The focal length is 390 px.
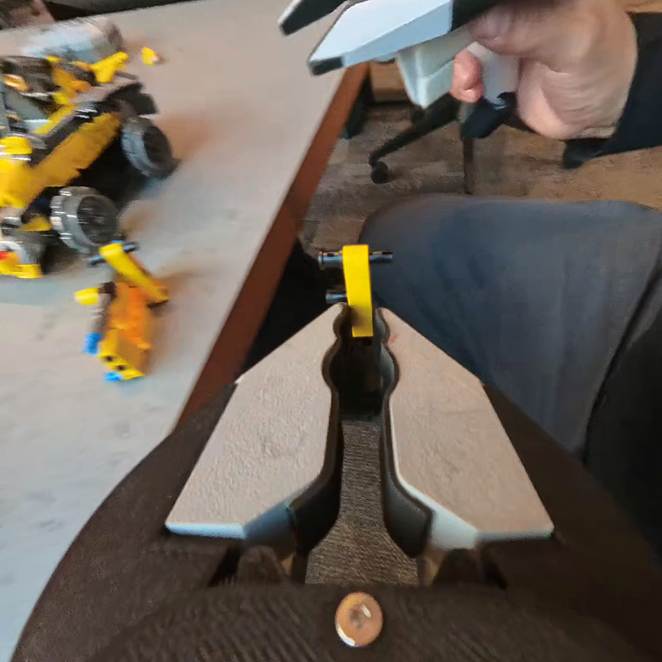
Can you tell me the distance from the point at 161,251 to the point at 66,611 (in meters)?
0.233

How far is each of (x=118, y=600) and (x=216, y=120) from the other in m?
0.377

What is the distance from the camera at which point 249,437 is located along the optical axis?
0.268 feet

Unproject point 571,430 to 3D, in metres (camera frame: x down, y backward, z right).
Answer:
(0.061, -0.224, 0.148)

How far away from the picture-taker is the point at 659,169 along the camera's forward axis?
3.723 feet

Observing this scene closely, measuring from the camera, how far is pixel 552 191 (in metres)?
1.184

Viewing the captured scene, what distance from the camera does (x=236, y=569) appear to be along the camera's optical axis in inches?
2.37

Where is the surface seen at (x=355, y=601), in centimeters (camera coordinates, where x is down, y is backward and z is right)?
(3.6, -5.0, 0.3)

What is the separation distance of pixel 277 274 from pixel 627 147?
10.21 inches

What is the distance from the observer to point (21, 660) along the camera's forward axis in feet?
0.168

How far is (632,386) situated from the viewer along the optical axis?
0.619ft

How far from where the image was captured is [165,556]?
61mm

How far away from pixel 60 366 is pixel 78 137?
0.515 feet

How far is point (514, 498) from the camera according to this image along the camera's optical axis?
2.55 inches

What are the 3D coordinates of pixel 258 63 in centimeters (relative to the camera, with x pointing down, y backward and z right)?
(-27.0, -41.7, -7.0)

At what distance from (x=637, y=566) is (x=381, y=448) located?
0.155ft

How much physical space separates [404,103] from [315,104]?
5.190 ft

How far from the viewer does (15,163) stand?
0.798ft
